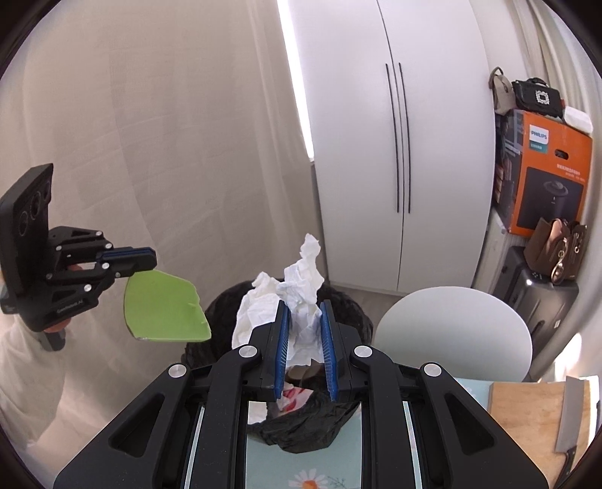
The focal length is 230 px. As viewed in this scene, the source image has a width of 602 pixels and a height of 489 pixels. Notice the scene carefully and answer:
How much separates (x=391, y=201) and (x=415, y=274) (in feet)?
1.643

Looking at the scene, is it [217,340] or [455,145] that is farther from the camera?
[455,145]

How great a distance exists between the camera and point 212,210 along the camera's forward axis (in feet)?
2.300

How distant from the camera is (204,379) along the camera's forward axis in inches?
2.76

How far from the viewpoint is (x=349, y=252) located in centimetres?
147.6

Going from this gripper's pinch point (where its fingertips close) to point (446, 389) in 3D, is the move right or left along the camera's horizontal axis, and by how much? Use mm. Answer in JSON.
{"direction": "right", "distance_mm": 47}

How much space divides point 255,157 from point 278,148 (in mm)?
171

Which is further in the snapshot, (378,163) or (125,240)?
(378,163)

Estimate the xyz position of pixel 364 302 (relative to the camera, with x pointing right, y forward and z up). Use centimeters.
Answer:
(43.9, 152.4, -35.8)

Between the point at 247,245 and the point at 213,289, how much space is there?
0.221 meters

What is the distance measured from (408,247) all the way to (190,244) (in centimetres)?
114.0

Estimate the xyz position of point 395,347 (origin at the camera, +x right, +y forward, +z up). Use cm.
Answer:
(21.4, 45.9, -21.9)

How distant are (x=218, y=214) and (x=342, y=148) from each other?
0.772 metres

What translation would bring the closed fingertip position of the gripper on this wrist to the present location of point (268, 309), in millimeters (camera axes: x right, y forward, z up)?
(-21, 8, 1)

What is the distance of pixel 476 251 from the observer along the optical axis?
103.6cm

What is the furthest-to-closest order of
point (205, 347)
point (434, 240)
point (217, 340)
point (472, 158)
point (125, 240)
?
point (434, 240) > point (472, 158) > point (125, 240) > point (217, 340) > point (205, 347)

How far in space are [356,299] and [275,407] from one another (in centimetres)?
135.0

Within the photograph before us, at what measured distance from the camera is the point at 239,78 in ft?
2.195

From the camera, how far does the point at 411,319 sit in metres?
0.447

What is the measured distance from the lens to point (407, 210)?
3.758 feet

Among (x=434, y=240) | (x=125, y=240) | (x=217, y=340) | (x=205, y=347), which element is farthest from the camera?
(x=434, y=240)

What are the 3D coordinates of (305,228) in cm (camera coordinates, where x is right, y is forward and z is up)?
(2.9, 128.9, 11.8)

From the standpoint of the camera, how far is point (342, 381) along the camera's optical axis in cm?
6.9

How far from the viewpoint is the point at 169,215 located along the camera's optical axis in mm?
564

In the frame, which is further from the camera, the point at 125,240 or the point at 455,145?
the point at 455,145

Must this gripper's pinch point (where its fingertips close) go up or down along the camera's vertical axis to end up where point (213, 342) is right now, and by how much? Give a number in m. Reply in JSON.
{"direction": "down", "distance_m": 0.107}

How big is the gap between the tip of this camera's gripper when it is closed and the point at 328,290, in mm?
209
